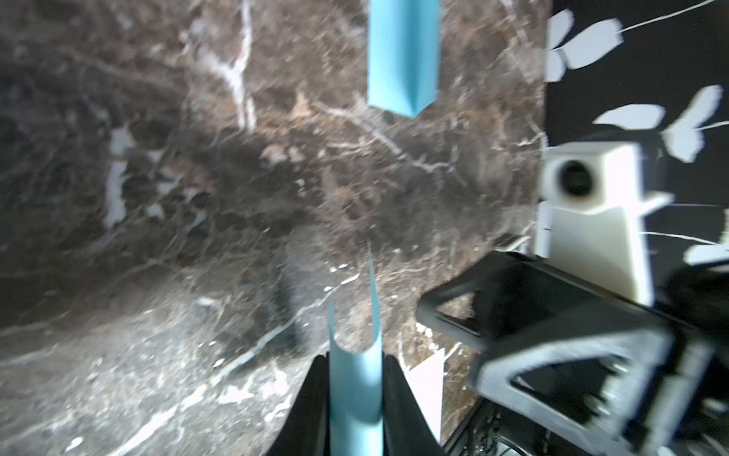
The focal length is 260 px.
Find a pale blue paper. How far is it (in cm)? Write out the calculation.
Location: (347, 404)
Opposite edges: (329, 356), (382, 355)
Span in pixels = sqrt((382 - 329)^2 + (356 - 355)^2) = 53 px
Actual span: about 1.4 cm
Distance from the camera = focal length * actual span / span in pixels = 260 * 1.4 / 53 = 6.9 cm
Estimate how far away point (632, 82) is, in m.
0.51
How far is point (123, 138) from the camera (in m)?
0.11
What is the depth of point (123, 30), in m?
0.10
